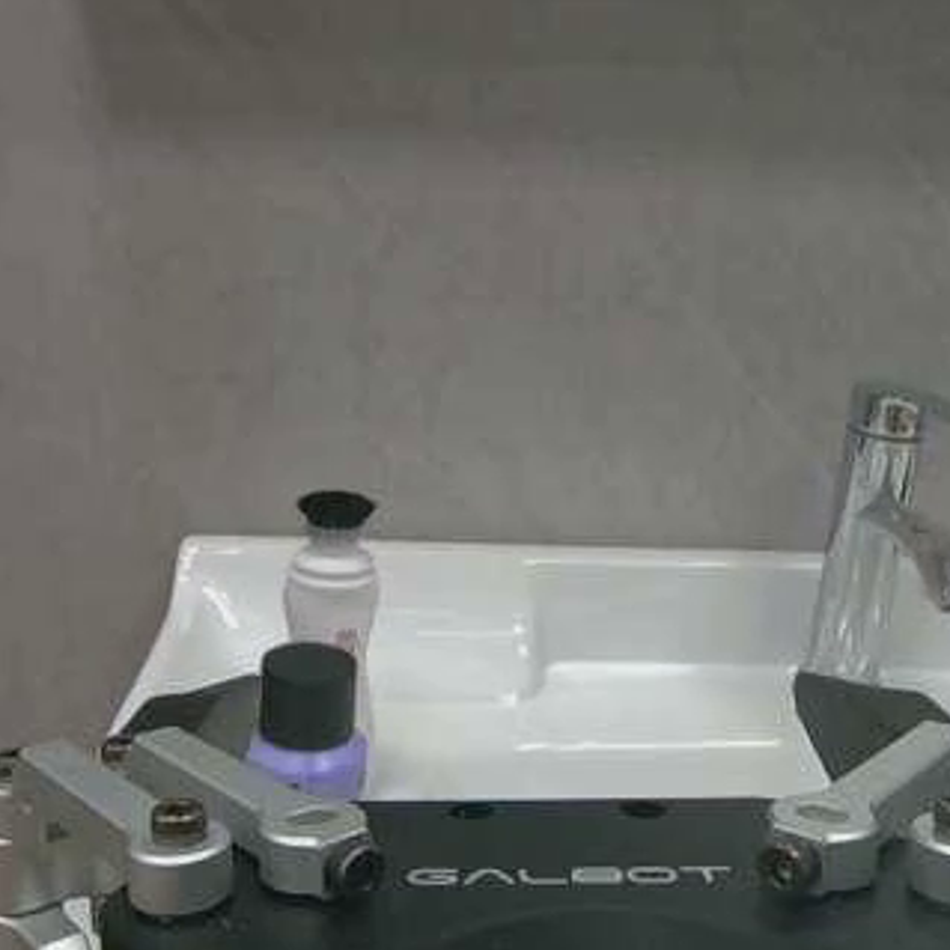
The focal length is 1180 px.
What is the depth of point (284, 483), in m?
0.706
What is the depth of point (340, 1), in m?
0.651
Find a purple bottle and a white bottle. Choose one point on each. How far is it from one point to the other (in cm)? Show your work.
Purple bottle: at (308, 743), depth ~ 41.5 cm
White bottle: at (335, 576), depth ~ 51.2 cm
Offset across the image ~ 4.7 cm
Depth offset = 51.2 - 41.5 = 9.7 cm
Total distance = sqrt(offset across the image**2 + depth offset**2) = sqrt(4.7**2 + 9.7**2) = 10.8 cm
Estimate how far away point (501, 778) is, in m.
0.610
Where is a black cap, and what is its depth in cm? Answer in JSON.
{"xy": [308, 680], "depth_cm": 40.8}
